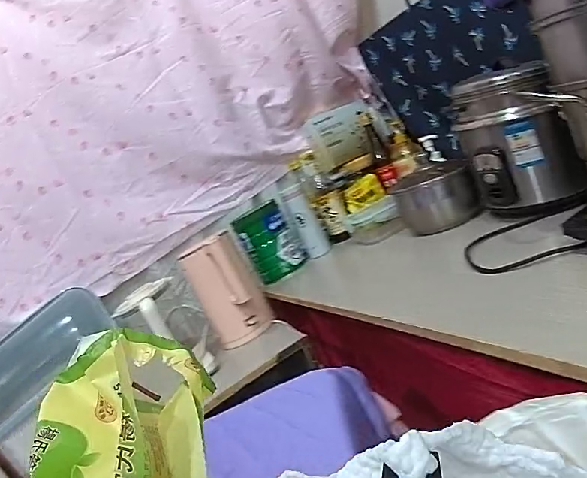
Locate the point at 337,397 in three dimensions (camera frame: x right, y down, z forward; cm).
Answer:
(5.3, 20.0, 56.5)

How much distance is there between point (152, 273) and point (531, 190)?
89.0 centimetres

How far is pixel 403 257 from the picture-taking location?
0.855m

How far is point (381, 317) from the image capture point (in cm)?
64.0

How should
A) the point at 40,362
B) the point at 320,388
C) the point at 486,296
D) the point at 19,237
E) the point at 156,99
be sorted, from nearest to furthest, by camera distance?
the point at 486,296
the point at 320,388
the point at 40,362
the point at 19,237
the point at 156,99

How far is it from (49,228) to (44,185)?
104 mm

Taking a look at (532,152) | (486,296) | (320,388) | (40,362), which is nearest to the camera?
(486,296)

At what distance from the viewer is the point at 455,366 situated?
63.8 centimetres

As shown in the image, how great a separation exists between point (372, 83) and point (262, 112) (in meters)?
0.355

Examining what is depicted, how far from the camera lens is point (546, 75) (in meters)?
0.663

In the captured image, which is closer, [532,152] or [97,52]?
[532,152]

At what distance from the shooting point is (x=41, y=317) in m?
0.927

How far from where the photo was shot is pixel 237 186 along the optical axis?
1264 millimetres

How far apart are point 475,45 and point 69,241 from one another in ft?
3.435

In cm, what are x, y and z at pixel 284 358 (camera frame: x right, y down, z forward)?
(-1.9, 22.7, 88.2)

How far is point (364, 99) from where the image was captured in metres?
1.402

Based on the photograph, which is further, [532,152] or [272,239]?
[272,239]

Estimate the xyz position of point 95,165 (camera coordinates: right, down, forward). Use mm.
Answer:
(-497, -203, 1085)

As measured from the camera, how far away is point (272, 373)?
87.7cm

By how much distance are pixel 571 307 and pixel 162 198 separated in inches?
39.01

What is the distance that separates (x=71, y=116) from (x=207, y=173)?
403 millimetres

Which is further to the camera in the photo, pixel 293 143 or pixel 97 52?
pixel 293 143

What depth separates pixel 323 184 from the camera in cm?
122.9
